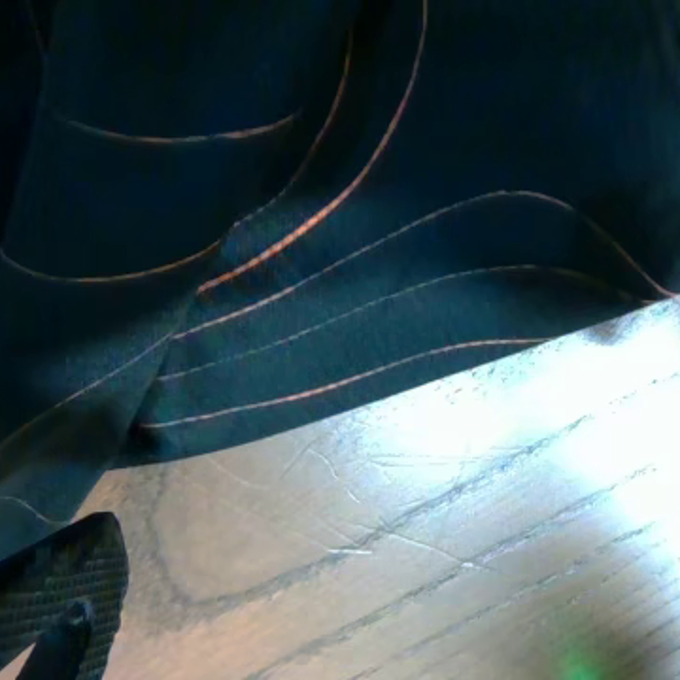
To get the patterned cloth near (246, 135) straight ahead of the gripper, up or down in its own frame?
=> up
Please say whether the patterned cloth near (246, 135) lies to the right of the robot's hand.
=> no
